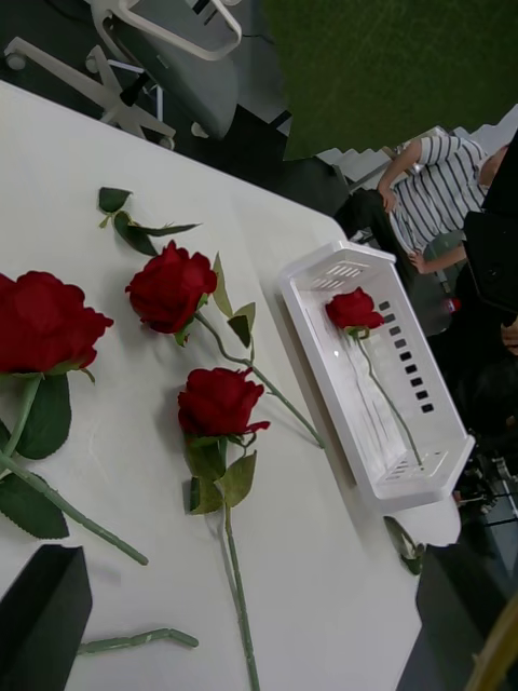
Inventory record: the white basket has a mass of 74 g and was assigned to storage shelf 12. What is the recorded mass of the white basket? 74 g
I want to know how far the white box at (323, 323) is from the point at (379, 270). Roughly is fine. ~166 millimetres
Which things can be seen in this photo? Red roses, a basket, a table, a chair, people, gripper fingers
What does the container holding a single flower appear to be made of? It appears to be made of white plastic.
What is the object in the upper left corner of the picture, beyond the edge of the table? It is an office chair with a wheeled base.
